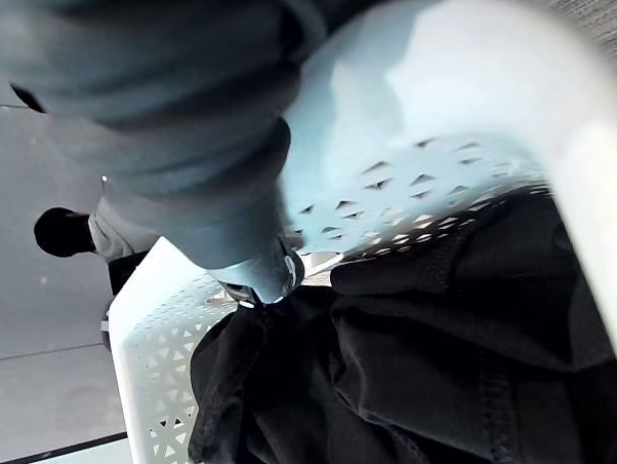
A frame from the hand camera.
[request] From this vantage point, how far off is the point at column 416, row 14? Report lengths in centimeters.
[reply] 4.7 cm.
[request] how far away is the point at column 416, row 14 from the point at column 387, row 214
Report lengths in centimeters.
[reply] 5.2 cm.
[request] What's the as-the-crow-flies distance from the point at column 180, row 44 to the point at column 553, row 237? Report lengths in centimeters.
[reply] 10.0 cm.
[request] camera to the point at column 387, row 214 distance pls
Report lengths in centimeters.
[reply] 9.1 cm.
